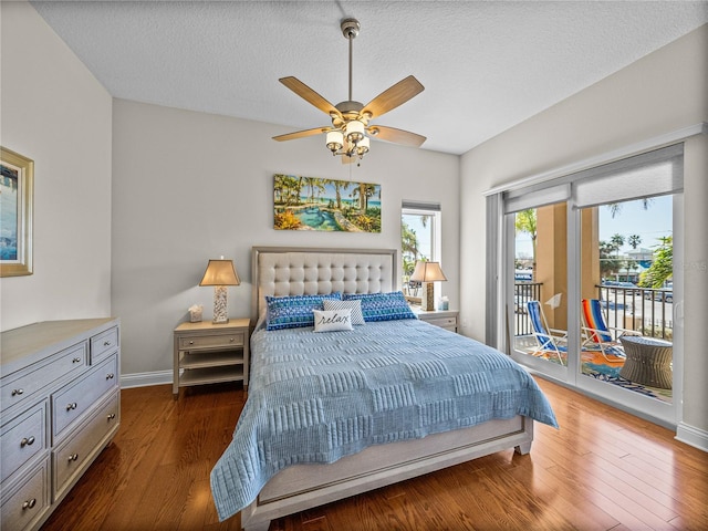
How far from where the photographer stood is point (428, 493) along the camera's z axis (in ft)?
5.53

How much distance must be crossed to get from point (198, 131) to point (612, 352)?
4.77 m

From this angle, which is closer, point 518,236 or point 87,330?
point 87,330

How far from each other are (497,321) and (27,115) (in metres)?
4.72

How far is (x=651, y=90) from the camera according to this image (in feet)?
7.87

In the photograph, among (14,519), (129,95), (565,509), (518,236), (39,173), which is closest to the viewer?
(14,519)

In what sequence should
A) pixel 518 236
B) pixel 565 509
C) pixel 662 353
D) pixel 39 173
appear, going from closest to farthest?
pixel 565 509, pixel 39 173, pixel 662 353, pixel 518 236

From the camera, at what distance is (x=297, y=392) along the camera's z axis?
5.02ft

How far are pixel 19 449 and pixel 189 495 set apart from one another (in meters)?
0.81

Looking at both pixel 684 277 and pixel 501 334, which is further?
pixel 501 334

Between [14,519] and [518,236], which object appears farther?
[518,236]

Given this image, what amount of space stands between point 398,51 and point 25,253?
9.70 ft

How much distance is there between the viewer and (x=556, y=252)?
11.0ft

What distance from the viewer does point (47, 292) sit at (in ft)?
7.04

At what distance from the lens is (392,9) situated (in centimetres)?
202

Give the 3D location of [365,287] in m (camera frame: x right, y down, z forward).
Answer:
(0.15, 0.27, 3.83)

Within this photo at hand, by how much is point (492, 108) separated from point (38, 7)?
3801 millimetres

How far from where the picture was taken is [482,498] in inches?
64.9

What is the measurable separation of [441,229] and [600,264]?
6.34 ft

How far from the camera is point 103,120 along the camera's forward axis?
9.52 ft

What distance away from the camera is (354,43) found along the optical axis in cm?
233

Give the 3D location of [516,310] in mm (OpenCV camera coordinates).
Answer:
(2069, 572, 3875)

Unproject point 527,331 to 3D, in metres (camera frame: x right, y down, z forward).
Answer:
(2.11, 0.80, 3.71)
